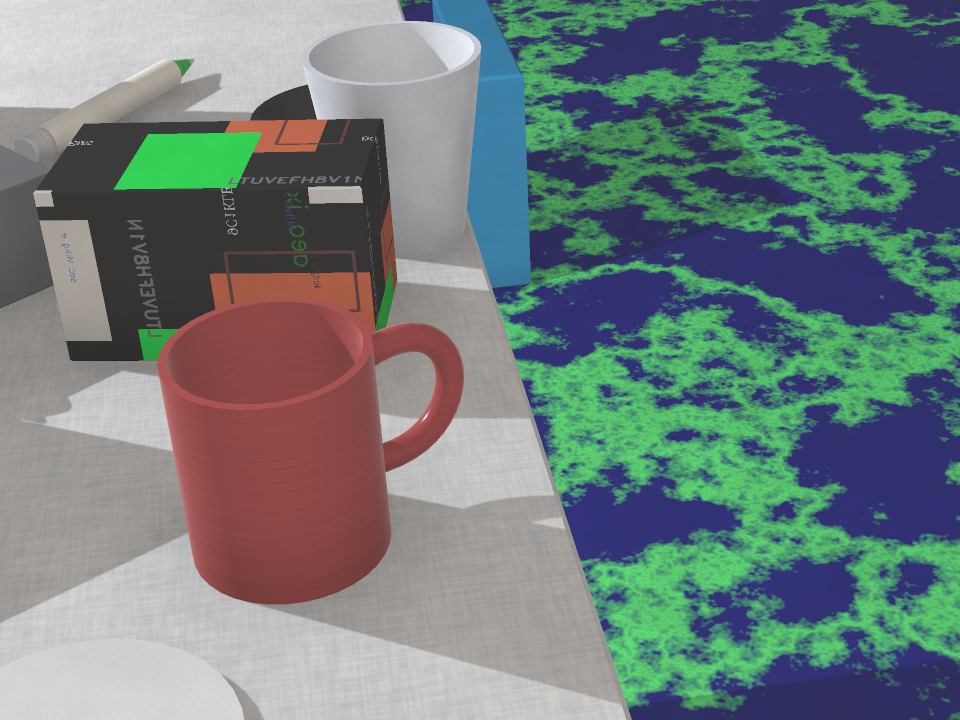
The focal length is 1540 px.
Compare the depth of the box at pixel 213,225 and the mug at pixel 297,459. Which is farther?
1: the box 2: the mug
Answer: 1: the box
Ranking the spot at pixel 923,582 and the spot at pixel 342,344 by distance from the camera, which comes out farther?
1: the spot at pixel 342,344 2: the spot at pixel 923,582
Answer: 2: the spot at pixel 923,582
depth of the spot at pixel 789,166 relative to the marker at pixel 102,108, how much more
1: 235.0 cm 2: 161.0 cm
Answer: 2: 161.0 cm
Depth estimate for the cup at pixel 408,115, please.
1: 64.7 cm 2: 114.3 cm
Answer: 1: 64.7 cm
Find the distance between the spot at pixel 359,247 and the camera.
1: 59.1 cm 2: 37.5 cm 3: 23.9 cm 4: 15.2 cm
Answer: 1: 59.1 cm
Estimate the real-world distance between the box at pixel 213,225 and the cup at pixel 408,115.
1: 10.5 cm 2: 18.8 cm
Answer: 1: 10.5 cm
Estimate how far from the lens the spot at pixel 164,470 is.
1: 56.0 cm 2: 82.3 cm 3: 120.8 cm 4: 38.1 cm
Answer: 1: 56.0 cm
